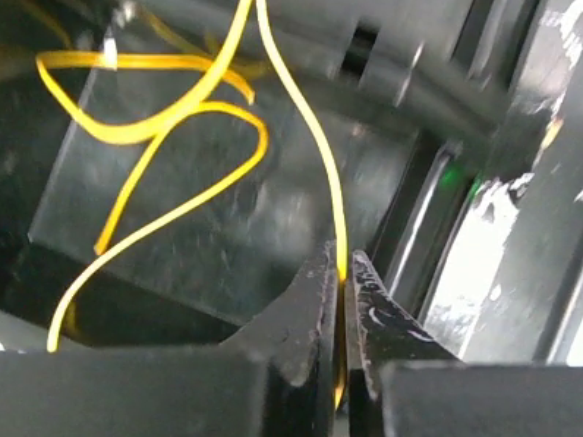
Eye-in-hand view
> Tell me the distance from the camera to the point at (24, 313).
That's 18.8 centimeters.
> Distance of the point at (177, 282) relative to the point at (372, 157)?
It's about 9.9 centimeters.
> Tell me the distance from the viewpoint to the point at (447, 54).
It's about 23.6 centimeters away.
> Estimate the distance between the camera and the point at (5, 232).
Looks like 24.3 centimeters.
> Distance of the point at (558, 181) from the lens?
Approximately 24.8 centimeters.
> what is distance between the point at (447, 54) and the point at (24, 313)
Somewhere around 18.6 centimeters.
